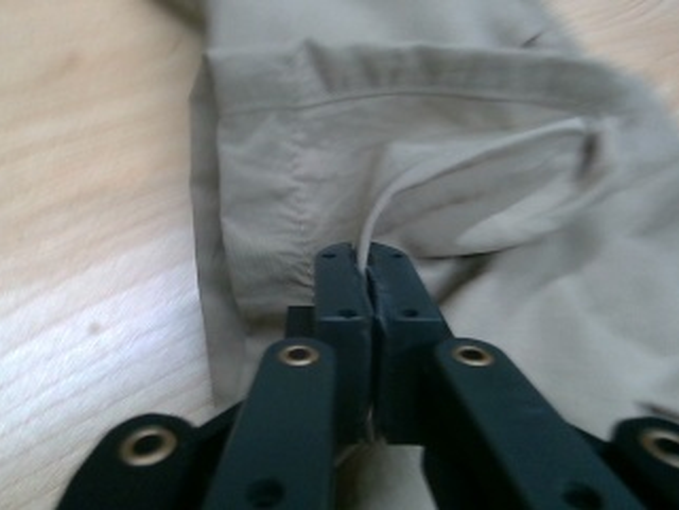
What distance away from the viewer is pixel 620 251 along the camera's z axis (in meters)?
0.188

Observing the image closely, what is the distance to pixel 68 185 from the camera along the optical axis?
0.490 ft

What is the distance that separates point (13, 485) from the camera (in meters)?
0.107

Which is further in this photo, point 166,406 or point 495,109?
point 495,109

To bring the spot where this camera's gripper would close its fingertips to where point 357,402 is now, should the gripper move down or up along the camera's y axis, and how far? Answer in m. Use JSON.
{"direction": "down", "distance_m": 0.018}

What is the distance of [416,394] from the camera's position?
0.081 meters

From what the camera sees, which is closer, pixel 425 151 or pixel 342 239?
pixel 342 239

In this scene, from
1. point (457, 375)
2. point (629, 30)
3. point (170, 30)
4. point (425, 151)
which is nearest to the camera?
point (457, 375)

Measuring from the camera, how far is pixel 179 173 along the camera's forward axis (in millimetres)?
162

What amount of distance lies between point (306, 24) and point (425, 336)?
0.138 meters

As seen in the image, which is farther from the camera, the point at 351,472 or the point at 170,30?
the point at 170,30

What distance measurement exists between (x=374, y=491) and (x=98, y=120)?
0.508ft

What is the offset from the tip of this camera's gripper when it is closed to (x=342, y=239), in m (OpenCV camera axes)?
(-0.002, -0.013, 0.032)

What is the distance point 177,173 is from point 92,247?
0.129 feet

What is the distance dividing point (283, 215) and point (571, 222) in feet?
0.385

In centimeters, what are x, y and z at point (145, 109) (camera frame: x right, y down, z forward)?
(-7.5, -5.6, 17.2)

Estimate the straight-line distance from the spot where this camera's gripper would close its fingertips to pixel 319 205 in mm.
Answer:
42

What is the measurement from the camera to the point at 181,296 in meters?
0.139

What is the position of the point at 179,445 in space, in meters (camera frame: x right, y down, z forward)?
(-0.021, 0.024, 0.058)

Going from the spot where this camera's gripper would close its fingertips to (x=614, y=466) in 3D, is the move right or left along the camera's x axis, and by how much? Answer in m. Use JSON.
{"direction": "right", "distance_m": 0.032}

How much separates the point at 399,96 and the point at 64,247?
0.408ft

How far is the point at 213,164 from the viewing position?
157 millimetres

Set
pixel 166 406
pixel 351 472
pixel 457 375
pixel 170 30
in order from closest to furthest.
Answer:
pixel 457 375 → pixel 351 472 → pixel 166 406 → pixel 170 30

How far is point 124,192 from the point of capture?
153 millimetres

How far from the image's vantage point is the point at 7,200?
0.466ft

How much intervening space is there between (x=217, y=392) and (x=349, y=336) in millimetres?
57

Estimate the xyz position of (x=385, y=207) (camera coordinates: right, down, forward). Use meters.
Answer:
(0.015, -0.016, 0.154)
